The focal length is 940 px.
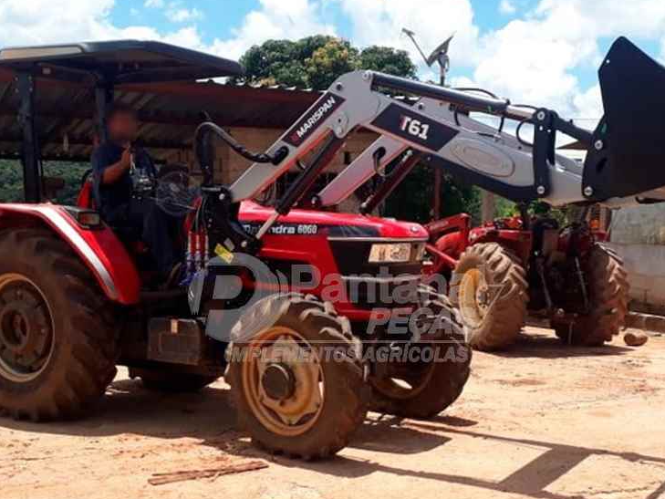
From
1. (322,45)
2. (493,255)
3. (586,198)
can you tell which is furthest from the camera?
(322,45)

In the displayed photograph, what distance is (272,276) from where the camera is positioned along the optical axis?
6279 millimetres

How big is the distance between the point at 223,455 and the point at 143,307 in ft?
4.59

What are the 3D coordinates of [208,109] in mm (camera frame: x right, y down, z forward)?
(-1908, -2153, 14649)

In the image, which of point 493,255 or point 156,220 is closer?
point 156,220

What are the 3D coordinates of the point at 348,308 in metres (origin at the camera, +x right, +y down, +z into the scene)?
(0.11, 0.39, 6.06)

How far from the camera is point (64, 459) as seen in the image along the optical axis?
559cm

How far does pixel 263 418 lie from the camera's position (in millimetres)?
5703

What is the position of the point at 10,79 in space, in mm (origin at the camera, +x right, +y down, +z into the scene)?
(-4246, -2227, 12616)

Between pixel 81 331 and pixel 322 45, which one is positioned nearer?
pixel 81 331

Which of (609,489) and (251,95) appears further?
(251,95)

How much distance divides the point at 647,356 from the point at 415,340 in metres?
5.55

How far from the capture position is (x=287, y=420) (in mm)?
5661

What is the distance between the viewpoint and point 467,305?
37.5 ft

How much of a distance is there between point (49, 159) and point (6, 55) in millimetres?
13012

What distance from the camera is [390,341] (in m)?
6.29

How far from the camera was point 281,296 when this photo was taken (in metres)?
5.69

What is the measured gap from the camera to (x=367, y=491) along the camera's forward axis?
5004 mm

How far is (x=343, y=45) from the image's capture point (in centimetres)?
3625

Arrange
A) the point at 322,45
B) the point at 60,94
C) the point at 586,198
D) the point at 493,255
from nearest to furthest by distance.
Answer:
the point at 586,198 → the point at 493,255 → the point at 60,94 → the point at 322,45

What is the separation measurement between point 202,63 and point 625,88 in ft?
9.79

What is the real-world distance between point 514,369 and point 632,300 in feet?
22.0

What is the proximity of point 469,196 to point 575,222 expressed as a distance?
13.7 metres
